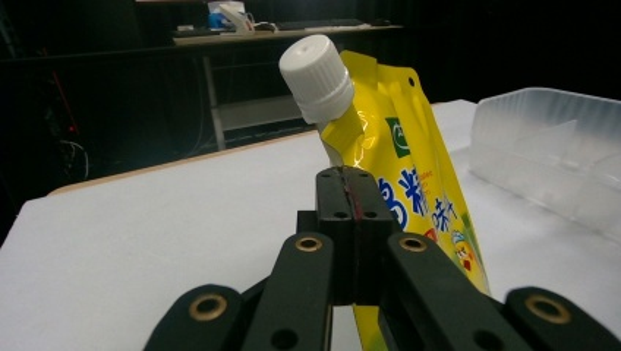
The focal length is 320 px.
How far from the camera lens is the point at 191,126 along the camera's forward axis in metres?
1.767

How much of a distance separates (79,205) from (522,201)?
20.86 inches

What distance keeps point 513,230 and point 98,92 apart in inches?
71.65

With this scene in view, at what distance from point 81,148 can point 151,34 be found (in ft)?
2.285

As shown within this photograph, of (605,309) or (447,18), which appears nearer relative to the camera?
(605,309)

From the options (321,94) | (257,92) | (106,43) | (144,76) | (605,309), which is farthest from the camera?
(257,92)

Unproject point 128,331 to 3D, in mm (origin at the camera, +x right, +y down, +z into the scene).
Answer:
(-137, 117, 237)

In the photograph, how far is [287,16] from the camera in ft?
5.299

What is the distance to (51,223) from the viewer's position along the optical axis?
0.359 meters

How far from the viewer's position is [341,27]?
1.507 m

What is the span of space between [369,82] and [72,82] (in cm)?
191.1

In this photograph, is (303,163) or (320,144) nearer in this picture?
(303,163)

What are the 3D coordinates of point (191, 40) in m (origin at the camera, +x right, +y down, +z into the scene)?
(-0.447, -0.507, 1.181)

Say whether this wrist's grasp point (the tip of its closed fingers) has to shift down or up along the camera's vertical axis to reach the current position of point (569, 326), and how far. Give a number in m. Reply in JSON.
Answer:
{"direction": "down", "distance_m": 0.016}

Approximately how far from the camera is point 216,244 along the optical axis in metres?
0.318

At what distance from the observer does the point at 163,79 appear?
153.3cm

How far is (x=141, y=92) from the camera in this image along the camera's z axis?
4.937 ft

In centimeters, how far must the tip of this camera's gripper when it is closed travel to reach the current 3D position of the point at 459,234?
9.7

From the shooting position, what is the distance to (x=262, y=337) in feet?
0.155

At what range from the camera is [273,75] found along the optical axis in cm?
173.9

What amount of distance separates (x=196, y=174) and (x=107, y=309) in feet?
0.734

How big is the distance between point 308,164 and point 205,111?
55.77 inches

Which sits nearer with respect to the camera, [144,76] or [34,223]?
[34,223]

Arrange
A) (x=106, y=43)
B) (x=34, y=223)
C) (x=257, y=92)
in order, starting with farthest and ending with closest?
(x=257, y=92) → (x=106, y=43) → (x=34, y=223)

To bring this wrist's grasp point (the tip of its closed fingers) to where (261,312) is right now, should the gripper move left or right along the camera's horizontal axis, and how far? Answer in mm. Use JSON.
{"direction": "left", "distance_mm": 18}

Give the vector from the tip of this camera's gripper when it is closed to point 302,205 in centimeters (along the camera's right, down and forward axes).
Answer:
(-1.9, 2.7, 26.0)

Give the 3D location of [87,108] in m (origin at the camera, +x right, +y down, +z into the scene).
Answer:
(-1.146, -0.344, 1.616)
